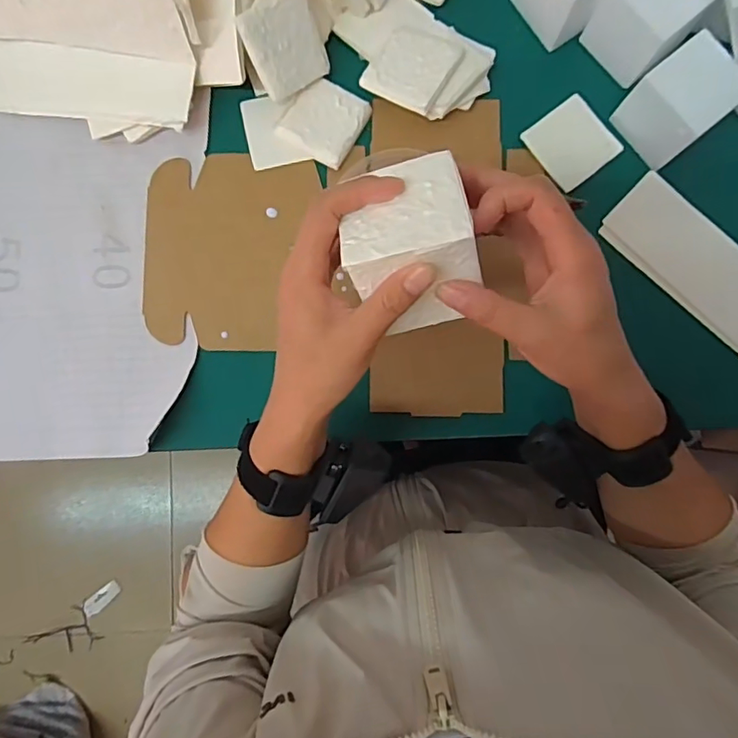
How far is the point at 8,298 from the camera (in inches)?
18.74

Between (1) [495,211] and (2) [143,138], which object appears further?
(2) [143,138]

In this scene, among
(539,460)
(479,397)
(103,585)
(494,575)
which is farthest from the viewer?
(103,585)

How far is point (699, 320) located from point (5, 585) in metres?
1.40

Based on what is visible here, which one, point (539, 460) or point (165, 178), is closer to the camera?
point (539, 460)

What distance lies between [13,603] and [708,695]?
1364 mm

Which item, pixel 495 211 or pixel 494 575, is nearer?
pixel 495 211

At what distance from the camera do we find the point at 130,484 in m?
1.20

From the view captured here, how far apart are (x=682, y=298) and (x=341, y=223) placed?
34.3cm

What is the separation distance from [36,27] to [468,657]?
23.57 inches

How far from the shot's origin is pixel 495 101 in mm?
486

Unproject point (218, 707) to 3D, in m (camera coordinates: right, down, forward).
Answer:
(-0.084, 0.189, 0.296)

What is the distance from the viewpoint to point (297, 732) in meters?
0.25

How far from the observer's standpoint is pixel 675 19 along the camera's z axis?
0.42 m

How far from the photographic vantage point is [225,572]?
38.1 centimetres

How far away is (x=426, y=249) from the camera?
0.27 metres

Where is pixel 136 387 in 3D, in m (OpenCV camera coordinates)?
(-0.204, 0.017, 0.464)

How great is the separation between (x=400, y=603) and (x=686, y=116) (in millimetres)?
429

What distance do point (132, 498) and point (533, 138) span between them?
1.10 meters

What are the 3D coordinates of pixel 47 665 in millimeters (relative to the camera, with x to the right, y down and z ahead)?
(-694, 641, 1142)

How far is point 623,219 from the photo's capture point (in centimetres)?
47.1

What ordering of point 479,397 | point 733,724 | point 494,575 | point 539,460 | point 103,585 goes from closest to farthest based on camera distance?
point 733,724, point 494,575, point 539,460, point 479,397, point 103,585

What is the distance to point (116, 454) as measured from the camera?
0.45 meters
